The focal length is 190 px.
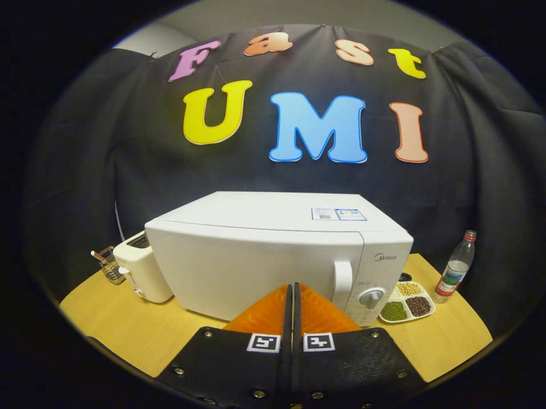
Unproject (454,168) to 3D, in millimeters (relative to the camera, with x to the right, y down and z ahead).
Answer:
(714, -181, 466)

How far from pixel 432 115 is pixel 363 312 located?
0.852m

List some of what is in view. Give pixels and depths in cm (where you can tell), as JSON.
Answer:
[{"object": "round control knob", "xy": [373, 296], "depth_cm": 19.3}, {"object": "white toaster", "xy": [140, 267]}, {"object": "small wire basket", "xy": [110, 264]}, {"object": "wooden bench", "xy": [115, 327]}, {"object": "plastic bottle", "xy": [456, 267]}, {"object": "white microwave", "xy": [268, 255], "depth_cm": 20.3}]

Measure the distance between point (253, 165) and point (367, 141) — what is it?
422mm

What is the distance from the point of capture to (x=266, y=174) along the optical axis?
0.657 m

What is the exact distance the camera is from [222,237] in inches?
8.26

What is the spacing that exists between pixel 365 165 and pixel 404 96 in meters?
0.421

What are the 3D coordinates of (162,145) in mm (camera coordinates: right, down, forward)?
(-493, -299, 679)

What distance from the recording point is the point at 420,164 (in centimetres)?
52.6

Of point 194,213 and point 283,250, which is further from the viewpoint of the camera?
point 194,213

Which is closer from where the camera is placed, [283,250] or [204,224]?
[283,250]

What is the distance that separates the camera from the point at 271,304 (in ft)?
0.362

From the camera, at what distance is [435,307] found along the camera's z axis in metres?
0.231

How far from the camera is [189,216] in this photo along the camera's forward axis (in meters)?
0.277

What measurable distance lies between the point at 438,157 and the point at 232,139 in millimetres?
808

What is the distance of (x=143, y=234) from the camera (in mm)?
381

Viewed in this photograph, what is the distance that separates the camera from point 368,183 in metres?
0.589

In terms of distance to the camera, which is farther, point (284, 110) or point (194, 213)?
point (284, 110)
